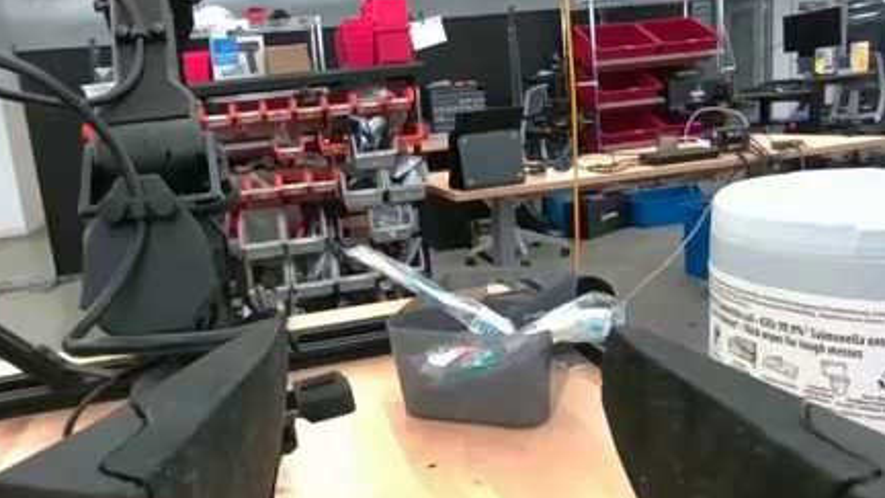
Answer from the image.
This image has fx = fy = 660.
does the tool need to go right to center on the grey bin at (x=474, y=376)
Yes.
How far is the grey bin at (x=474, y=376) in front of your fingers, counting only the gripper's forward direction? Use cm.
I'd say 36.5 centimetres.
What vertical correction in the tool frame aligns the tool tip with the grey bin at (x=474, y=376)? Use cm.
It's 24.1 centimetres down in the gripper's frame.
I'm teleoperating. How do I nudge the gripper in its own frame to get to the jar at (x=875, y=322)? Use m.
It's 0.158 metres to the right, 0.051 metres down and 0.101 metres forward in the gripper's frame.
